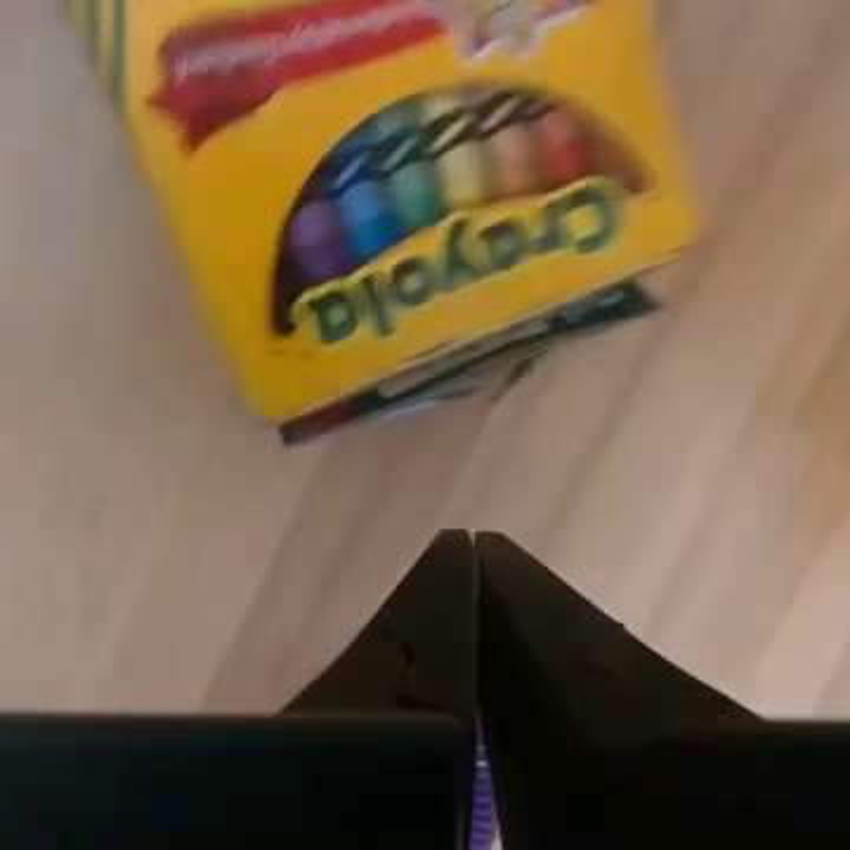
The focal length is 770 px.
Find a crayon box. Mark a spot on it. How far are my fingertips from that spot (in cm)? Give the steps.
Where the fingertips would meet: pixel (484, 560), depth ≈ 10.9 cm
Crayon box: pixel (407, 152), depth ≈ 10.2 cm
Forward = object depth − fingertip depth = 10.2 − 10.9 = -0.7 cm
Right of the fingertips ≈ -1.1 cm
Down from the fingertips ≈ -5.6 cm
Distance = √(forward² + right² + down²) = √((-0.7)² + (-1.1)² + (-5.6)²) = 5.7 cm
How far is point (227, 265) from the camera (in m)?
0.100
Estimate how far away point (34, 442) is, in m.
0.126
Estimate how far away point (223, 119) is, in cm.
9.5
